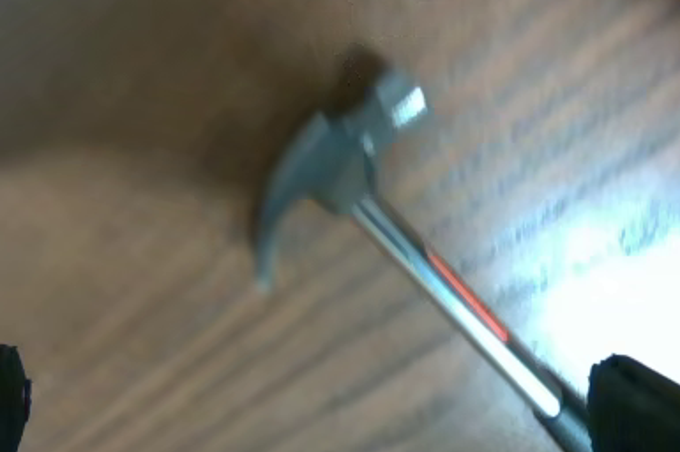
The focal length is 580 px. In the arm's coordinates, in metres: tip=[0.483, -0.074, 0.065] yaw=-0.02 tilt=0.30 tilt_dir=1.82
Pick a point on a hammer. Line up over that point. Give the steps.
Hammer: pixel (325, 168)
Where the gripper would land: (329, 254)
Error right in the picture ≈ -0.001 m
Error up in the picture ≈ 0.026 m
Picture right, in the arm's axes = (cos(yaw), sin(yaw)) = (cos(-0.02), sin(-0.02)) = (1.000, -0.020)
Picture up, in the arm's axes = (-sin(yaw), cos(yaw)) = (0.020, 1.000)
Move = error right × picture right + error up × picture up = -0.001 × (1.000, -0.020) + 0.026 × (0.020, 1.000) = (0.000, 0.026) m
New position = tip + move = (0.483, -0.074) + (0.000, 0.026) = (0.483, -0.048) m
Distance to move = √(0.000² + 0.026²) = 0.026 m
Lined up before moving (within 0.02 m)? 0.026 ≥ 0.02, so no
